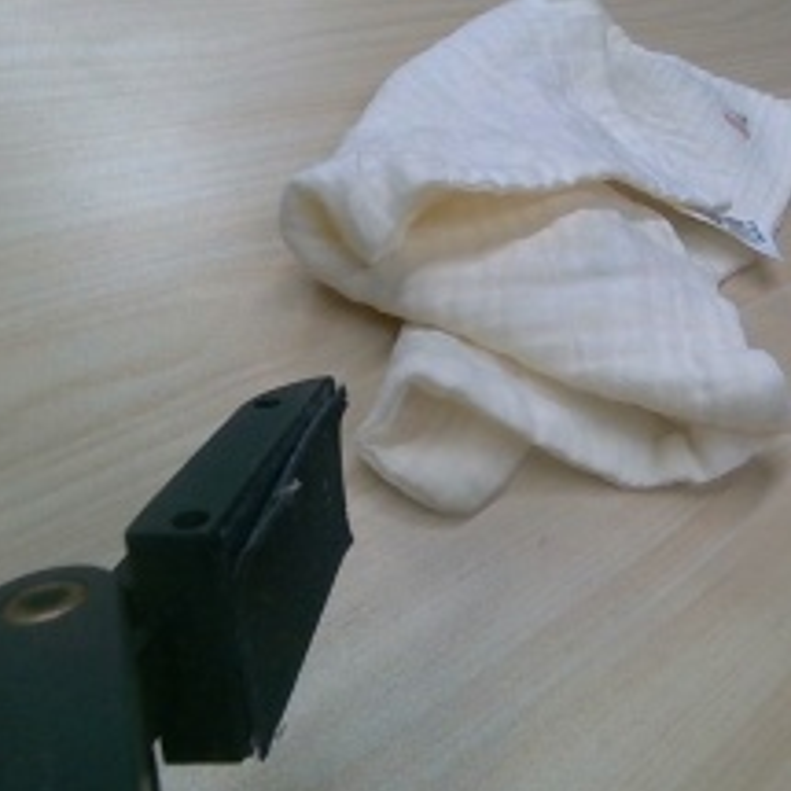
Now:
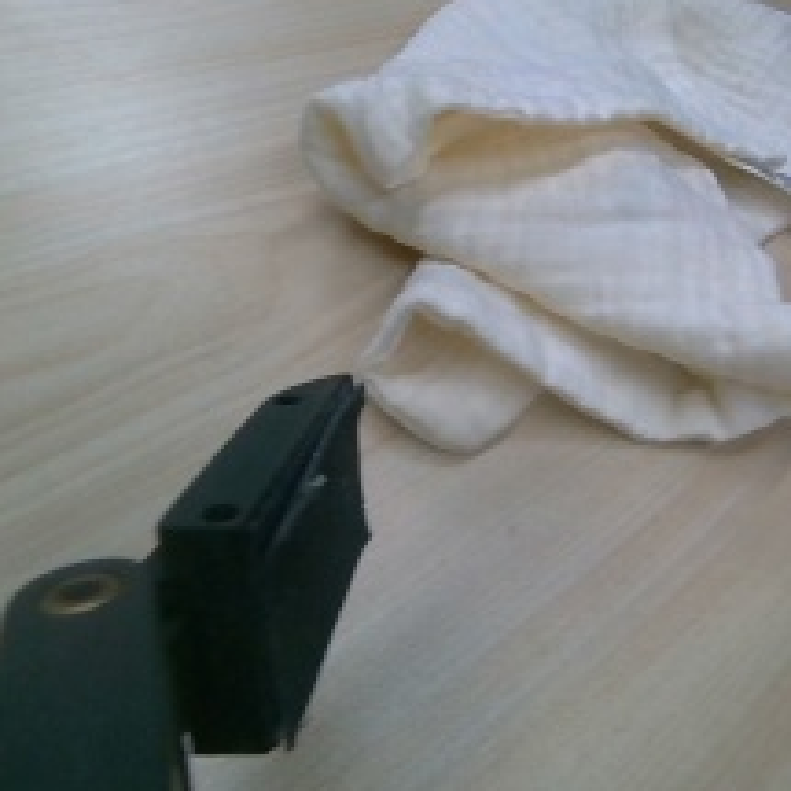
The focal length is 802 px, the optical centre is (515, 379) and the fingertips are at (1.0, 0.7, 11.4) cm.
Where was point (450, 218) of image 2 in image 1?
[433, 287]
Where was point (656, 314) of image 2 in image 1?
[635, 368]
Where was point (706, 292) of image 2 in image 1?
[678, 343]
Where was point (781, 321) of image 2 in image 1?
[751, 367]
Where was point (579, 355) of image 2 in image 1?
[563, 410]
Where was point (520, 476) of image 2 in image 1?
[513, 528]
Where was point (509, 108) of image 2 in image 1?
[483, 181]
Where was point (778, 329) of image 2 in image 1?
[748, 375]
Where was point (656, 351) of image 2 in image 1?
[637, 403]
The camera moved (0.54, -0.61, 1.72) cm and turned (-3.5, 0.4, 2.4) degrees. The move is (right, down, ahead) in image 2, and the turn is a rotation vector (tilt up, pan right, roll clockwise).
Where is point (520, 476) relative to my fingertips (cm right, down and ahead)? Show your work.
In image 1: (513, 528)
Lens distortion: small
Without the rotation = (513, 528) rotated by (3.5, -0.4, -2.4) degrees = (513, 478)
Shift in x = 513 − 520 = -7 px, too small to triangulate
Depth by eye ≈ 17.2 cm
Right of the camera = (x − centre x) × depth ÷ focal length = (520 − 515) × 17.2 ÷ 802 = 0.1 cm
Down from the camera = (y − centre y) × depth ÷ focal length = (476 − 379) × 17.2 ÷ 802 = 2.1 cm
From the fingertips = (right, down, depth) − fingertips = (0.1, 2.1, 17.2) − (1.0, 0.7, 11.4) = (-0.9, 1.4, 5.8) cm
Between the fingers? no
